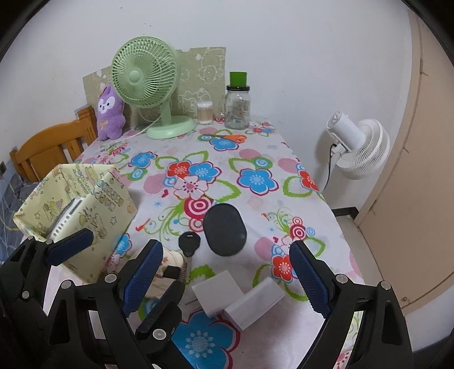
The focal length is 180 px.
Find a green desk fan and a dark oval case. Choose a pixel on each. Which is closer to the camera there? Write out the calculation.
Green desk fan: at (147, 76), depth ~ 32.9 cm
Dark oval case: at (226, 230), depth ~ 22.5 cm
Depths: 22.5 < 32.9
Answer: dark oval case
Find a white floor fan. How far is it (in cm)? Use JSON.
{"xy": [357, 147], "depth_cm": 51.6}
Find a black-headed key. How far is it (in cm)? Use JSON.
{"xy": [189, 244], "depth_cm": 23.0}
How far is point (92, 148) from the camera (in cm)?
49.4
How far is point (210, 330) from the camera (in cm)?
14.9
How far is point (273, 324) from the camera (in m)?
0.15
